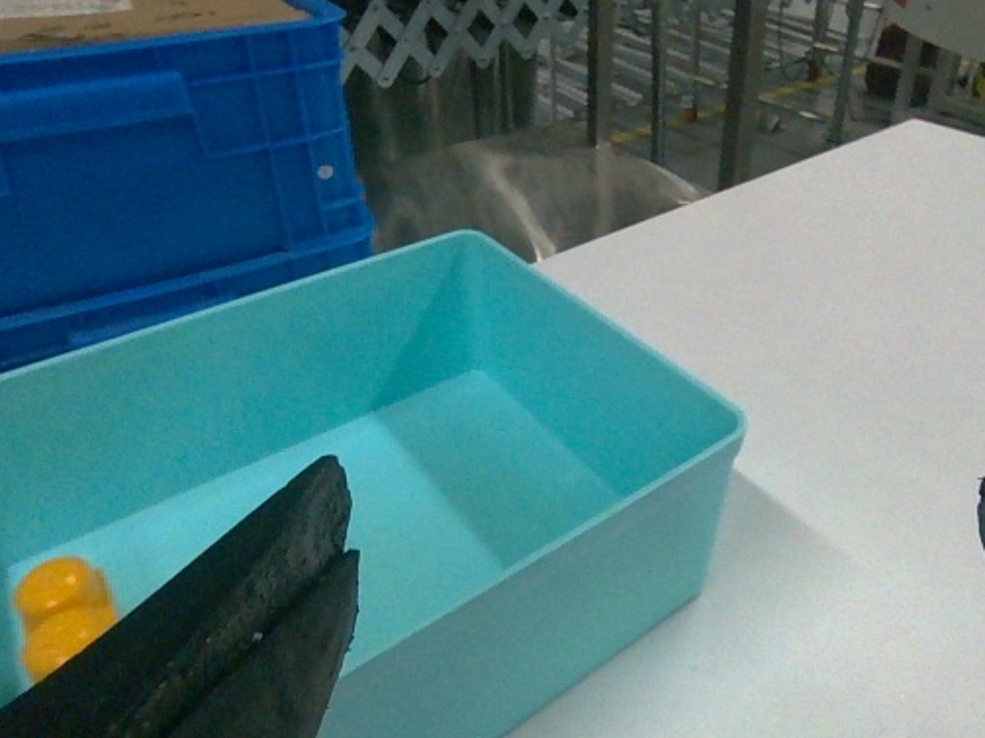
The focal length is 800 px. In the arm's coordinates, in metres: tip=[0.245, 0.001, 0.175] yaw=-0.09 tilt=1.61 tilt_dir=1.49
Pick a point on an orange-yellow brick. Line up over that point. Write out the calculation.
Orange-yellow brick: pixel (57, 609)
Spot straight below the gripper: below the image
Offset right in the image ≈ -0.228 m
Offset up in the image ≈ 0.139 m
Image right, in the arm's axes = (cos(yaw), sin(yaw)) = (cos(-0.09), sin(-0.09)) = (0.996, -0.090)
Image up, in the arm's axes = (-sin(yaw), cos(yaw)) = (0.090, 0.996)
Move = offset right × image right + offset up × image up = -0.228 × (0.996, -0.090) + 0.139 × (0.090, 0.996) = (-0.215, 0.159) m
Target = tip + move = (0.245, 0.001) + (-0.215, 0.159) = (0.030, 0.160) m
Distance to move = √((-0.215)² + 0.159²) = 0.267 m
Lined up already (within 0.02 m)? 0.267 ≥ 0.02, so no
